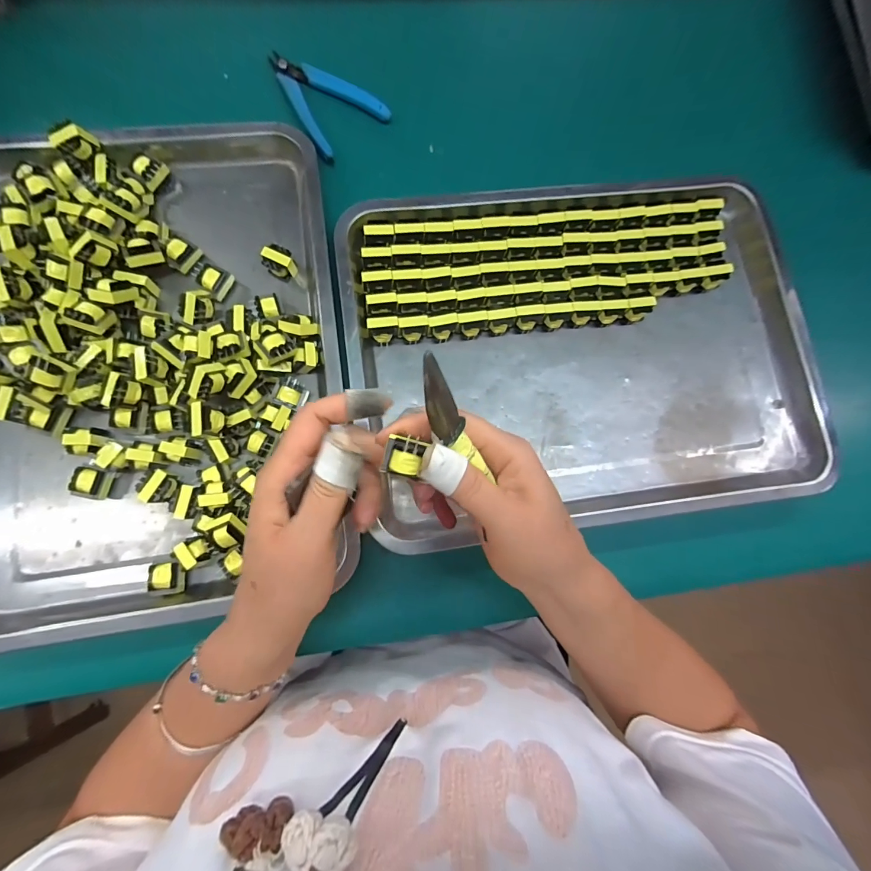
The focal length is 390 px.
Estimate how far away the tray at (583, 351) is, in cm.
33.0
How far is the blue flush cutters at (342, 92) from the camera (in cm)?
35.6
